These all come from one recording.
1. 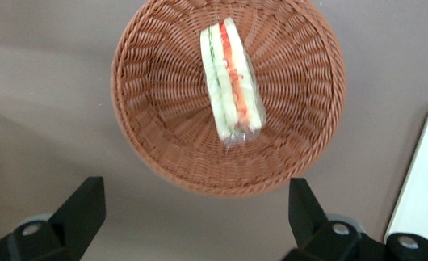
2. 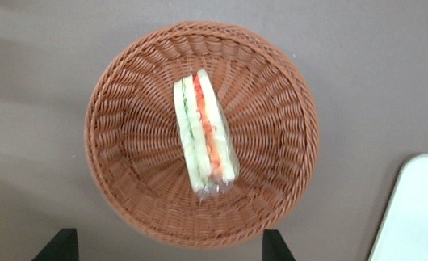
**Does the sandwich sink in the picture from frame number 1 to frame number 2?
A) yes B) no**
A

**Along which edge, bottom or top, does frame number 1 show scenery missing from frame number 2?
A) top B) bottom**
B

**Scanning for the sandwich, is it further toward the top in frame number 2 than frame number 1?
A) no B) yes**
A

